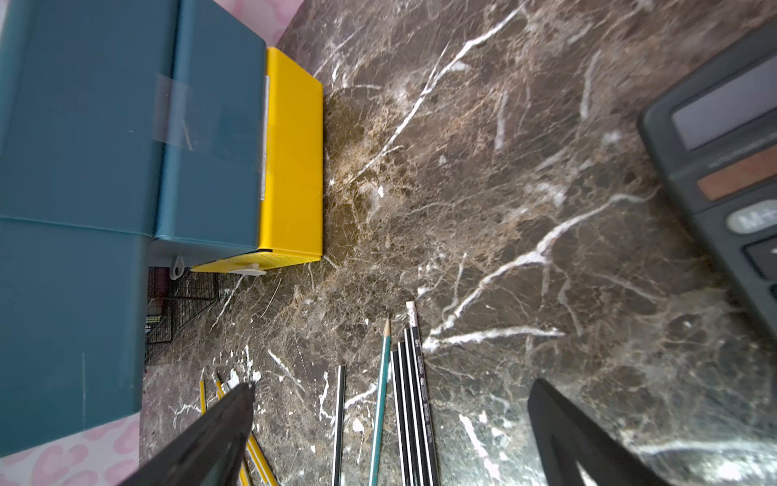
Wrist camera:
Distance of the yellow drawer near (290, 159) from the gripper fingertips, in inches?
9.8 in.
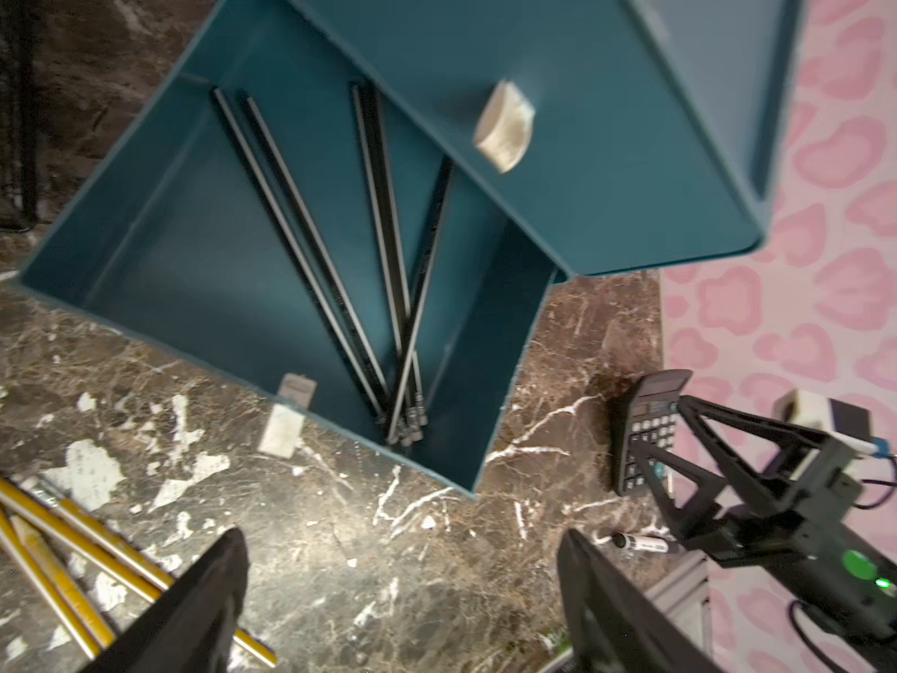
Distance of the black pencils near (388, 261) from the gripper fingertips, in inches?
6.2 in.
